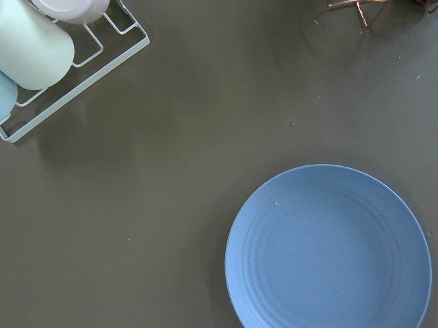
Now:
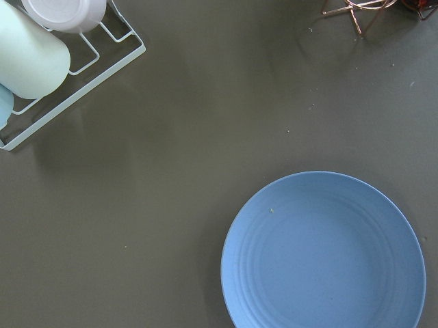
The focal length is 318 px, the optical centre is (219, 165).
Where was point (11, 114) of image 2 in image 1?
[15, 106]
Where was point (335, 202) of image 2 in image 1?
[340, 196]
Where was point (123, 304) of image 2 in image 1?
[126, 297]
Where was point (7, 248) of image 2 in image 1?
[10, 240]
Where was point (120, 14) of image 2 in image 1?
[123, 6]
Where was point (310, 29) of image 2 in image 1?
[315, 22]
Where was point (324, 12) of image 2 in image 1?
[329, 5]
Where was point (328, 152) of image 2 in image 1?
[333, 145]
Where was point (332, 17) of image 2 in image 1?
[338, 9]
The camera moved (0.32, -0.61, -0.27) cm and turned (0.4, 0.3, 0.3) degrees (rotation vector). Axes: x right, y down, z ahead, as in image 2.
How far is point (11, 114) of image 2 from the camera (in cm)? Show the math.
Match in image 1: (15, 106)
Lens distortion: small
Corrected for the turn = (15, 106) rotated by (-0.4, -0.3, -0.3) degrees = (13, 109)
Shift in y = 109 − 114 = -5 px, too small to triangulate
Depth ≈ 42.0 cm
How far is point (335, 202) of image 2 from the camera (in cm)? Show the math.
Match in image 1: (340, 196)
Lens distortion: small
Corrected for the turn = (340, 196) rotated by (-0.4, -0.3, -0.3) degrees = (338, 198)
Shift in y = 198 − 202 = -4 px, too small to triangulate
Depth ≈ 38.4 cm
